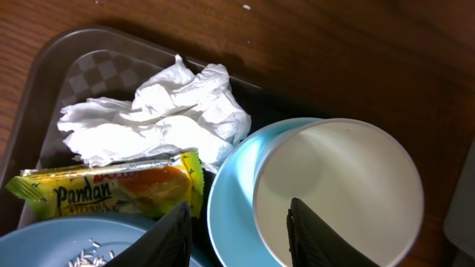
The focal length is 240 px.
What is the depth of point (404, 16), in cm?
19.1
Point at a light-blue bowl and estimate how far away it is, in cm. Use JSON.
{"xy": [241, 251], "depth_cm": 16.4}
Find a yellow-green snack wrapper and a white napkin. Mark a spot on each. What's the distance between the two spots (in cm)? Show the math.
Yellow-green snack wrapper: pixel (73, 190), depth ≈ 17.1 cm
White napkin: pixel (183, 116), depth ≈ 15.7 cm
Offset across the image ≈ 9.8 cm
Depth offset = 17.1 − 15.7 = 1.4 cm
Total distance = √(offset across the image² + depth offset²) = √(9.8² + 1.4²) = 9.9 cm
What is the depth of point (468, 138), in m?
0.20
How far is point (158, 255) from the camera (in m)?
0.07
